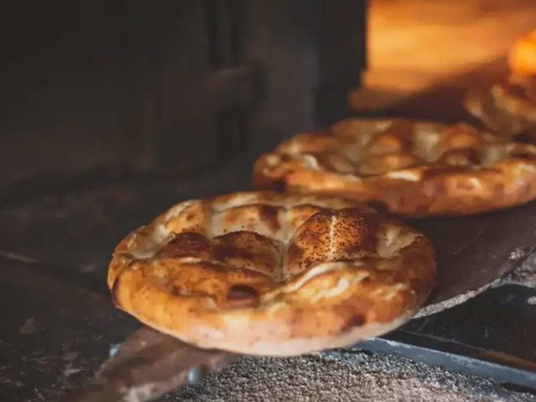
Query: What distance separates the golden brown crust near [271, 273] from the camera in centimeters?
Result: 99.6 centimeters
Query: The golden brown crust near [271, 273] — real length in centimeters?
Result: 22.0 centimeters
